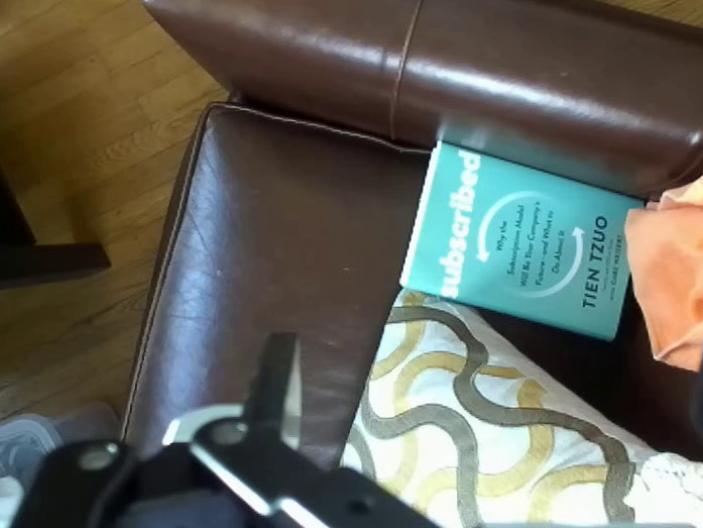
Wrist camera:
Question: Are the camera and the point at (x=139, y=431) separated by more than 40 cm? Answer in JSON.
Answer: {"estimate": true}

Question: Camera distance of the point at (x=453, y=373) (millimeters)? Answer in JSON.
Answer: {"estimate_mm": 710}

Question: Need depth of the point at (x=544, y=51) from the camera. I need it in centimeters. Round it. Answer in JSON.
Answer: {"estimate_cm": 63}

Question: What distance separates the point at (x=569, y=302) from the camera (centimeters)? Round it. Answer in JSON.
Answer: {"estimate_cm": 80}

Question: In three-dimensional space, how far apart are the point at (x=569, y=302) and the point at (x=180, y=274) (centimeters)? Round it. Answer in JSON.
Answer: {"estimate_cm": 44}

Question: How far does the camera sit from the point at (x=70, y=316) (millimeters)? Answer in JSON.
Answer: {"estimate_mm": 1374}

